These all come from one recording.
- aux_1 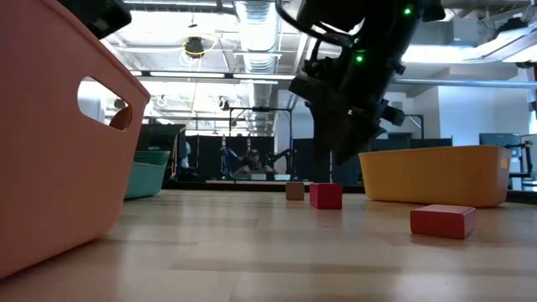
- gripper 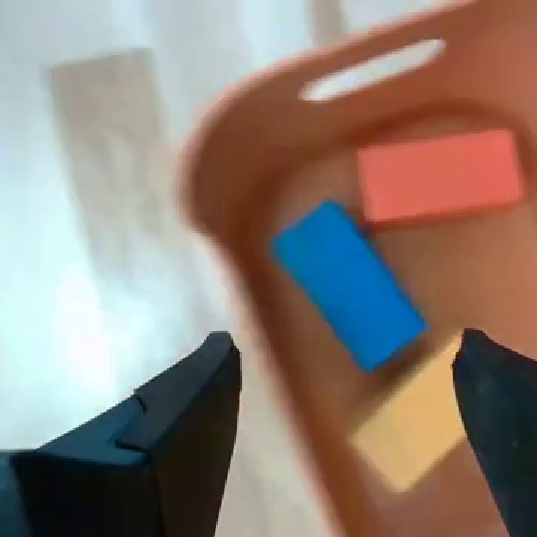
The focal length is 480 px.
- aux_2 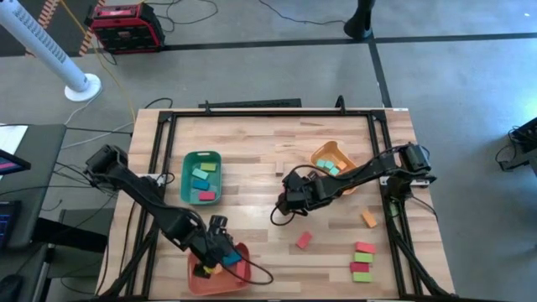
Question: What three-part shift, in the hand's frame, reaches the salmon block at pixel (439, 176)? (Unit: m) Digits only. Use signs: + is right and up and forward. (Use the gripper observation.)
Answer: (0.042, 0.027, 0.090)

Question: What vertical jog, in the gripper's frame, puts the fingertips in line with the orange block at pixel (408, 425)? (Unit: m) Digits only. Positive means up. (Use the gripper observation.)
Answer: -0.058

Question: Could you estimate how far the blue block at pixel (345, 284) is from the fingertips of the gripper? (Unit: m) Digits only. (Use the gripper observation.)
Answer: 0.073

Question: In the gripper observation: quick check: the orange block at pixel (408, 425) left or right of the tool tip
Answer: right

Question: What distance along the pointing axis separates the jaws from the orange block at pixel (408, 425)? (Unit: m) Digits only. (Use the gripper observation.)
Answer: 0.051

